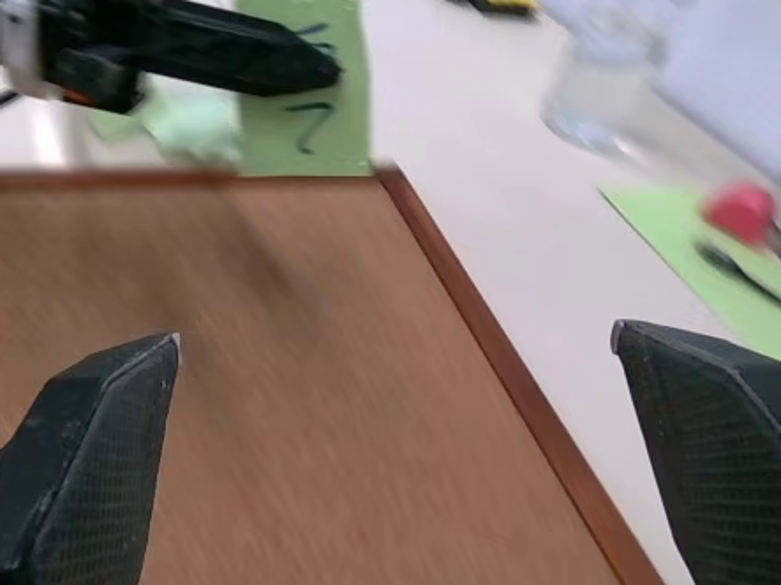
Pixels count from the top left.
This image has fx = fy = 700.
Report the vector from the camera to the red pushpin as three numbers in meters, with axes x right, y up, z backward.
Answer:
[0.296, 0.051, -0.501]
